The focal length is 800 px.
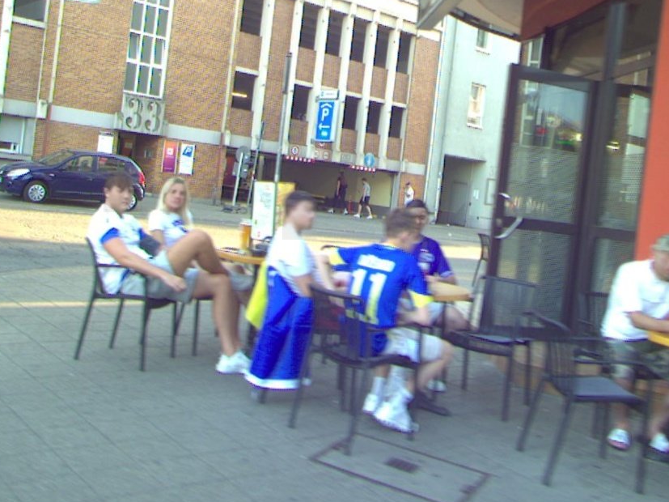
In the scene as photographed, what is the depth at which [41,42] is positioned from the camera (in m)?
24.8

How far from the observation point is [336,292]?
4.79m

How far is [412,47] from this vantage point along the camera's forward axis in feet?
114

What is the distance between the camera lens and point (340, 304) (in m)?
4.33

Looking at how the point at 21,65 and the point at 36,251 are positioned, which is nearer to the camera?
the point at 36,251

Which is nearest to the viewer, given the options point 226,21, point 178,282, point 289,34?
point 178,282

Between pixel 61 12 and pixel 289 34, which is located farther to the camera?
pixel 289 34

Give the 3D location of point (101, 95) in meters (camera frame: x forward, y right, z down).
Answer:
(26.08, -7.70, -4.94)

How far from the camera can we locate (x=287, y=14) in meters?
30.4

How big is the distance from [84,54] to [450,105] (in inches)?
676

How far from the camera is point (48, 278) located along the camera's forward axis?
896 cm

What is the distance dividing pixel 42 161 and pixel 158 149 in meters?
5.77

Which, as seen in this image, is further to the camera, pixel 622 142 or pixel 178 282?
pixel 622 142

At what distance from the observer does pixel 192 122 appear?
28315mm

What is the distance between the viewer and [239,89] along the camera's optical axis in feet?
116

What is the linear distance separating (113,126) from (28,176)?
5.85 meters

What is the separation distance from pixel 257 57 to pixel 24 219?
53.8ft

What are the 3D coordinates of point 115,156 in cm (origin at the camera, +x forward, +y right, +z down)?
(2666, -736, -308)

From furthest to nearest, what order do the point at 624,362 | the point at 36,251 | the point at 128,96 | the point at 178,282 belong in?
the point at 128,96 → the point at 36,251 → the point at 178,282 → the point at 624,362

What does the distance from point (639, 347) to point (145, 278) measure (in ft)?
10.4

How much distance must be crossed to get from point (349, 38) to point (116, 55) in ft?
32.8

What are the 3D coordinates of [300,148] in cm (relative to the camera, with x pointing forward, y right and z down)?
(3129, -136, -389)

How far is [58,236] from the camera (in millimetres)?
13250
